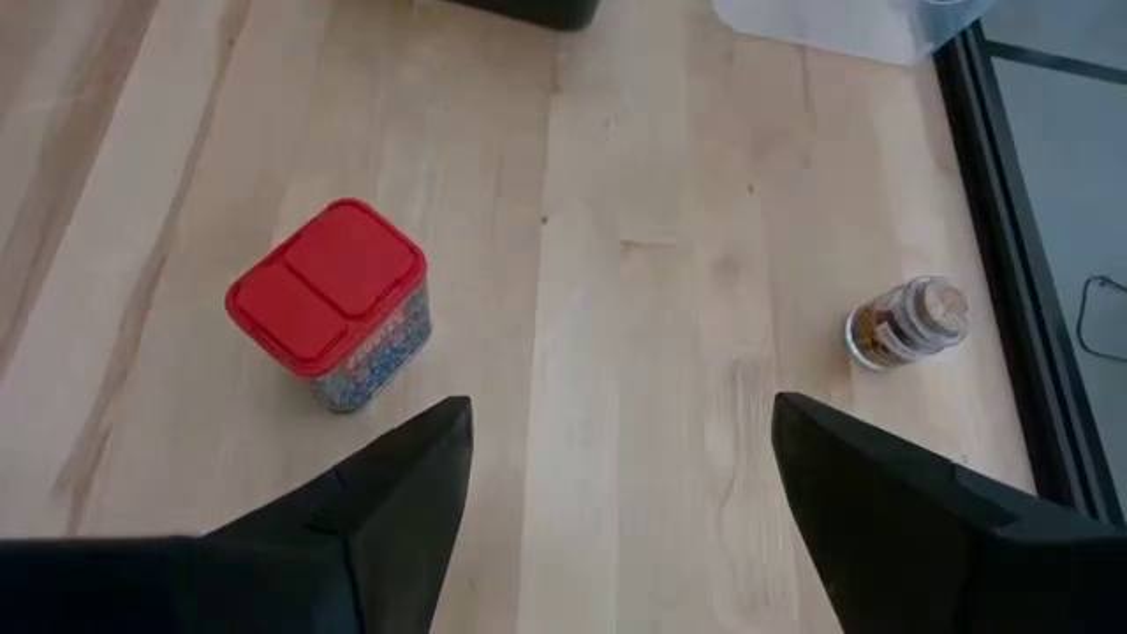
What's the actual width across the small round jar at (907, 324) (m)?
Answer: Approx. 0.040 metres
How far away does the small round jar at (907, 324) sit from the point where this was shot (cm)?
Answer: Approx. 29.7 centimetres
